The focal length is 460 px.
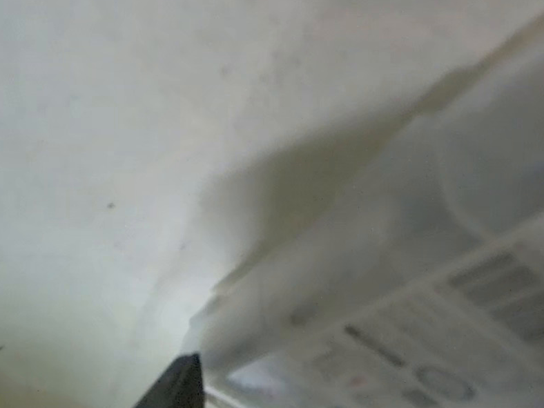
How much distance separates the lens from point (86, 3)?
5.7cm

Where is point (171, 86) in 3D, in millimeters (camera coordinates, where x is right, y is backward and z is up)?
(-14, -66, 16)

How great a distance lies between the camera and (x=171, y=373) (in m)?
0.091

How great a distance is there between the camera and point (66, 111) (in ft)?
0.245

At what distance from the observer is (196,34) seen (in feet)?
0.189

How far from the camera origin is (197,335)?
12.1cm

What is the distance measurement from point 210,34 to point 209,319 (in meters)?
0.074

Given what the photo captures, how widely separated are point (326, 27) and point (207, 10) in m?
0.015

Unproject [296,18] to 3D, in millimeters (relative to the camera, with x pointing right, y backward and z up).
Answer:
(3, -53, 21)

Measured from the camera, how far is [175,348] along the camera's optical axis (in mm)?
138

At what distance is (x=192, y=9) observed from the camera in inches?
2.16

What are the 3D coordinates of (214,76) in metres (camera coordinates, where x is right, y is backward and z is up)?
(-0.008, -0.063, 0.017)

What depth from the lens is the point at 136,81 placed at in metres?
0.067

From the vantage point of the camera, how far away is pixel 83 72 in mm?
67
